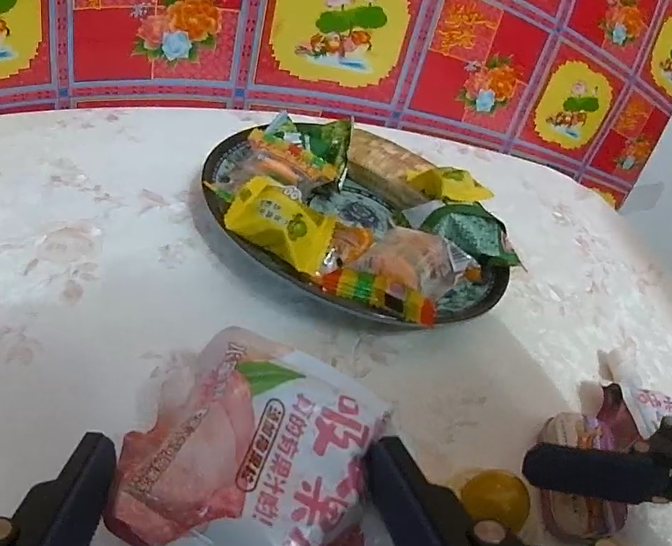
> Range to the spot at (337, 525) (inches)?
3.8 inches
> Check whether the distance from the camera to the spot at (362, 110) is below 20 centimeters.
no
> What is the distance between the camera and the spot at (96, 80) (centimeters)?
29.5 centimeters
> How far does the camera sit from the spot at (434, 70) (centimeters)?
37.8 centimeters
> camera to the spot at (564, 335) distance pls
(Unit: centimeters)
24.4 centimeters
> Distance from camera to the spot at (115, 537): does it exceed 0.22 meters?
no
